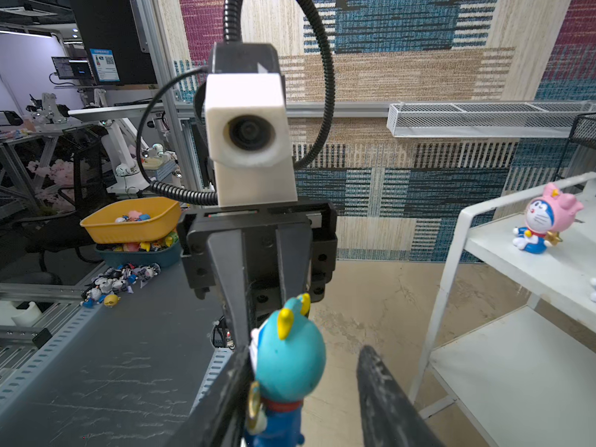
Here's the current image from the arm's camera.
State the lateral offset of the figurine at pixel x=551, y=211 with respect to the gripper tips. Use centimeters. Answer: 18.7 to the right
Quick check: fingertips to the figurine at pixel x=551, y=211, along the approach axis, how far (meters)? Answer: 0.107
